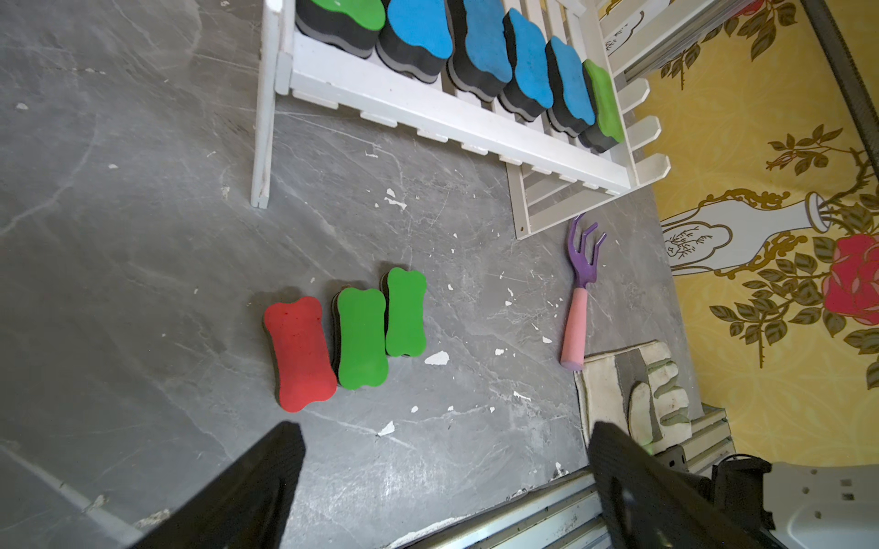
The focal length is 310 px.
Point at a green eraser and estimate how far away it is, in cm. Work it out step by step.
Pixel: (404, 284)
Edges: (404, 270), (404, 354)
Size in the image = 354 - 270 = 84 px
True size ≈ 6.8 cm
Distance from the camera = focal length × true size / size in the image = 310 × 6.8 / 84 = 25.1 cm
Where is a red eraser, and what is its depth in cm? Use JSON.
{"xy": [306, 378], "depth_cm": 21.3}
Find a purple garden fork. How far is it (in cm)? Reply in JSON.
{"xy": [587, 269], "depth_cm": 44.1}
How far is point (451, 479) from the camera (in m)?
0.272
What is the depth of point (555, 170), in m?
0.227
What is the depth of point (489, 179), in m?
0.388
